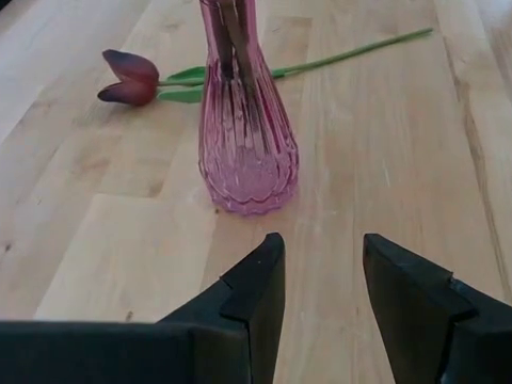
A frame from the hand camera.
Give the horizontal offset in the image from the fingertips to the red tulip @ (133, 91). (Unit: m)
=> It's 0.14 m left.
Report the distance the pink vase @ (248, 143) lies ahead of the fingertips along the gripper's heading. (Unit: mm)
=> Estimated 104 mm.
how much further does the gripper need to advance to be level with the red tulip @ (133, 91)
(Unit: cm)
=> 21 cm ahead.
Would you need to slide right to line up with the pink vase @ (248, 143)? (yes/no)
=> No.
